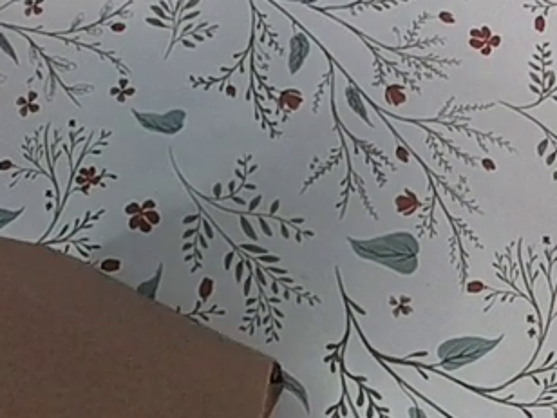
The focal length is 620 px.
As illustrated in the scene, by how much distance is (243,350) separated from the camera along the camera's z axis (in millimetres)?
261

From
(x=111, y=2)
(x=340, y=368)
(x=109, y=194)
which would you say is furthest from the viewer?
(x=111, y=2)

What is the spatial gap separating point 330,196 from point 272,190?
0.028 m

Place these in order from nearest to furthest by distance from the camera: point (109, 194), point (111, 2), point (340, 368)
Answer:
point (340, 368) < point (109, 194) < point (111, 2)

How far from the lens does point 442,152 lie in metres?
0.300

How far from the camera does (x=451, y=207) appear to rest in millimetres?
295

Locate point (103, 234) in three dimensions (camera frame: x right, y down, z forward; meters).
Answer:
(-0.087, 0.013, 0.300)

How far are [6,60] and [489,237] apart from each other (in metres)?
0.278

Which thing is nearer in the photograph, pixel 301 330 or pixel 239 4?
pixel 301 330

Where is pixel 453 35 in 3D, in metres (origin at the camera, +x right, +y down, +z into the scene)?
(0.093, -0.092, 0.312)

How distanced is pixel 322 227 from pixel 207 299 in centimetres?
6.5

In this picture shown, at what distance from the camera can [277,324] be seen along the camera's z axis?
28.8cm

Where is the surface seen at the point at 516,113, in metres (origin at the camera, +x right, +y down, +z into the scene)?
(0.124, -0.050, 0.302)

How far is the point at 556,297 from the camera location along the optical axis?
11.17 inches

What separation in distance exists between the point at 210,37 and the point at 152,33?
3.2cm

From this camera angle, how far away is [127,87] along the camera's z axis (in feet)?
1.031

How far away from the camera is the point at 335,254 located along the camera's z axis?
0.961ft

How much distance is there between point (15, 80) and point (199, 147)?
4.56 inches

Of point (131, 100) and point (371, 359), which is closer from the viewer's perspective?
point (371, 359)

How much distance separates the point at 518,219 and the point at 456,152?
0.045 m

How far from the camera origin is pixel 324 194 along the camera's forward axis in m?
0.299

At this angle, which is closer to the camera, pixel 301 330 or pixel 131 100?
pixel 301 330

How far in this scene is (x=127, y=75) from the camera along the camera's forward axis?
316 millimetres
